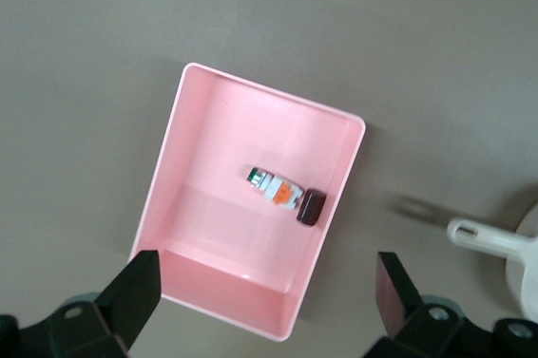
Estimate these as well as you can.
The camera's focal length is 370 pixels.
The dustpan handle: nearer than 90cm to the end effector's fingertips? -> yes
